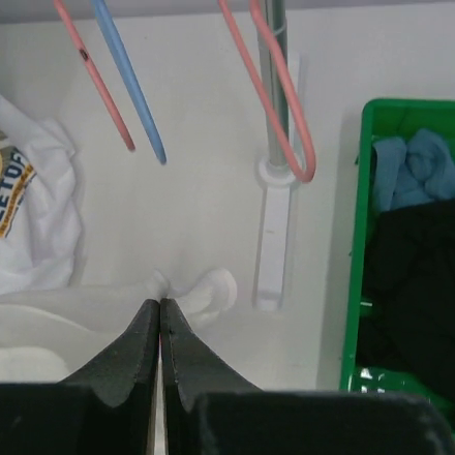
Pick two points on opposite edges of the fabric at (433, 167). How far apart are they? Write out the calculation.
Actual size: about 8.6 cm
Opposite edges: (427, 130), (439, 200)
Apparent size = sqrt((439 - 427)^2 + (200 - 130)^2) = 71 px
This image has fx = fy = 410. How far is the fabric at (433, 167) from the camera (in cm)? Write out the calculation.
Depth = focal length * actual size / apparent size = 410 * 8.6 / 71 = 49.7 cm
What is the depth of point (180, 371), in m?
0.082
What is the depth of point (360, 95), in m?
0.556
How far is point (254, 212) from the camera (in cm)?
53.9
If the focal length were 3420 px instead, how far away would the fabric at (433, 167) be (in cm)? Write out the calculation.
Depth = focal length * actual size / apparent size = 3420 * 8.6 / 71 = 414.3 cm
